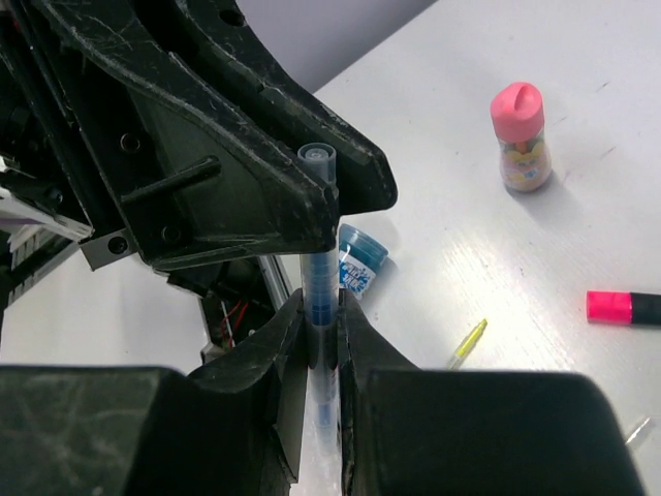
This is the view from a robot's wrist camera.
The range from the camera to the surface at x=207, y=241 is 12.1 centimeters.
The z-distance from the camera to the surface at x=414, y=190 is 49.9 centimeters.
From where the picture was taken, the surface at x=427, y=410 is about 3.3 centimeters away.
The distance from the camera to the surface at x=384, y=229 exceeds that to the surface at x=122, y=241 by 36.1 centimeters.
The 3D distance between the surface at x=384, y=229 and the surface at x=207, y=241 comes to 38.8 centimeters.
